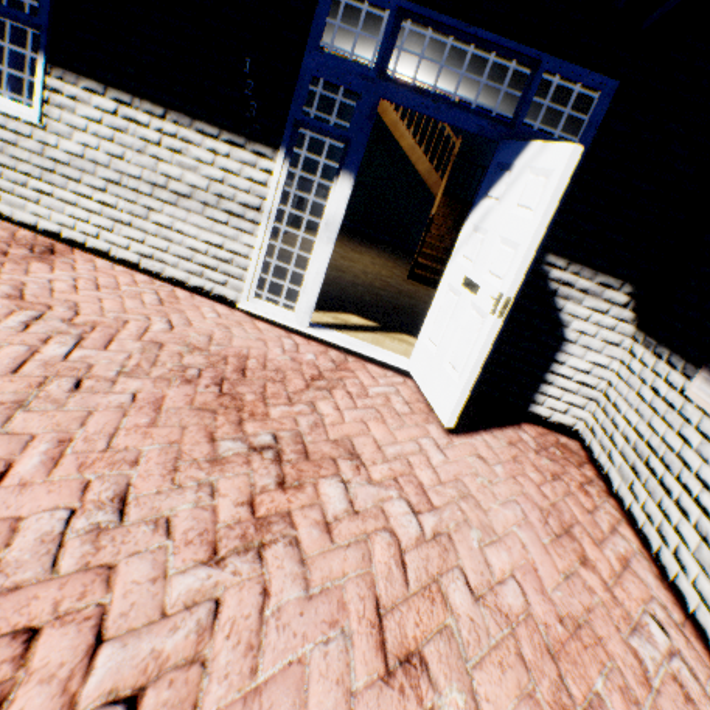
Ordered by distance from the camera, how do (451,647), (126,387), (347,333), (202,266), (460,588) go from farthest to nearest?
(347,333) → (202,266) → (126,387) → (460,588) → (451,647)

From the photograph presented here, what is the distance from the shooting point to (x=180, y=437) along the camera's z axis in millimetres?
2824

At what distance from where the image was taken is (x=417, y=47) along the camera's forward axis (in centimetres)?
660

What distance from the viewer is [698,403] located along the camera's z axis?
333 cm

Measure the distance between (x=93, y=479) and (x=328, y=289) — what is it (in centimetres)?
489

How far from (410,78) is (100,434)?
8.22m

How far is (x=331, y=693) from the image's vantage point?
1.71 metres

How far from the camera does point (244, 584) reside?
2.02 metres

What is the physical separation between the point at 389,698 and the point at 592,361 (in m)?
3.87

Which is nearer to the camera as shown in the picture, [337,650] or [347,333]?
[337,650]

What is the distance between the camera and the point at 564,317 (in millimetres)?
4654

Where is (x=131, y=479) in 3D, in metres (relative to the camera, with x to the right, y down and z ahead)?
(-1.06, 0.59, 2.38)

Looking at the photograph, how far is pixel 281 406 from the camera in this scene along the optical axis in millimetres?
3588

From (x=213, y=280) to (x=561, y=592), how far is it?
13.3ft

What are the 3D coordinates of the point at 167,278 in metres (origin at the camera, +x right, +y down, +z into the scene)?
(-2.00, -0.81, 5.43)

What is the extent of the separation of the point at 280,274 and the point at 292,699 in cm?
566

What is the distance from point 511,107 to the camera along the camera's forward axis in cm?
792

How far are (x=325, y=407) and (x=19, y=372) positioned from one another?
1.94m

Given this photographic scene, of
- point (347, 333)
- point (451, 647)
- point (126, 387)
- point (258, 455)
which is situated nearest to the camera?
point (451, 647)

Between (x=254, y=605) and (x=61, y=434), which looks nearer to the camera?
(x=254, y=605)

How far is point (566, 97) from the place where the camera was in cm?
622

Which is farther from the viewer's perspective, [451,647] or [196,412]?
[196,412]

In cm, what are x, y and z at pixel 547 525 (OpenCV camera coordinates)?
(131, 116, 330)
